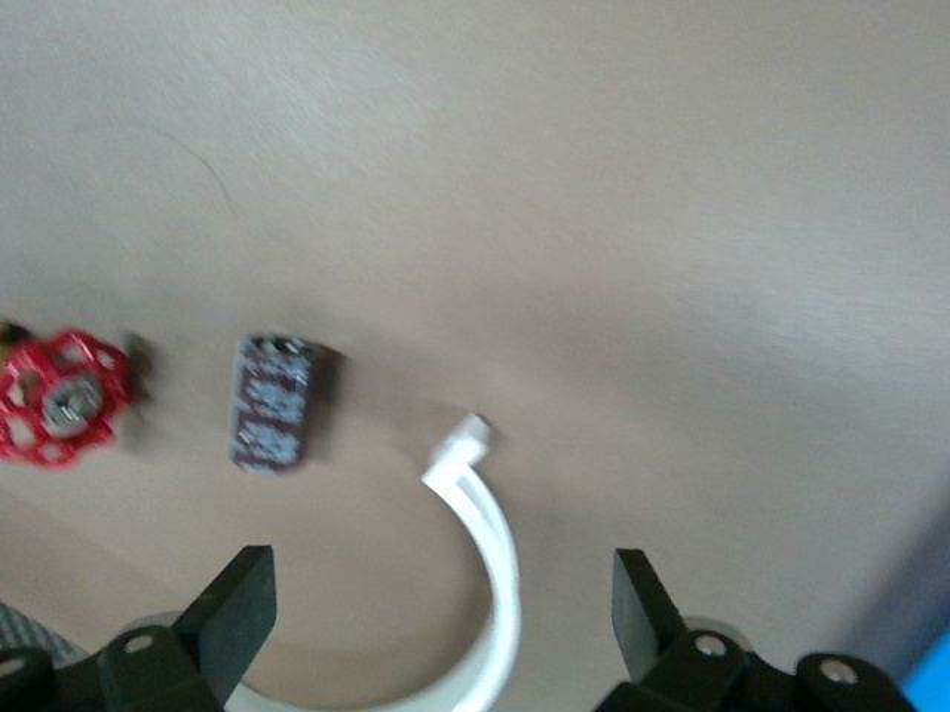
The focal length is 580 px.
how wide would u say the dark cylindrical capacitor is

roughly 1.0 in

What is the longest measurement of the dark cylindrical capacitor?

roughly 2.0 in

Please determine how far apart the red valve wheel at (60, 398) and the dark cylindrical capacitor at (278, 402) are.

roughly 2.9 in

